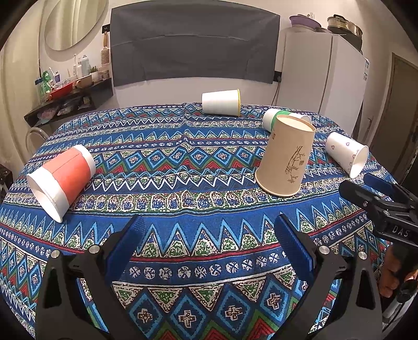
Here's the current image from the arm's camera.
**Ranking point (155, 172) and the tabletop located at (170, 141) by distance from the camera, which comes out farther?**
the tabletop located at (170, 141)

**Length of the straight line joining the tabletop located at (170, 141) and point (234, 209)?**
around 17.4 cm

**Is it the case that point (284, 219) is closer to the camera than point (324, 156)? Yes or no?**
yes

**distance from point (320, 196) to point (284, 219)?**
around 14.9 cm

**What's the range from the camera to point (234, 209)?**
around 17.6 cm

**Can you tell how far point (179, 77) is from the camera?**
around 92.7 cm

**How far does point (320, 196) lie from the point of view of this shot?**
around 19.3 cm

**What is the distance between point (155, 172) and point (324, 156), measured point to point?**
around 33.1 cm

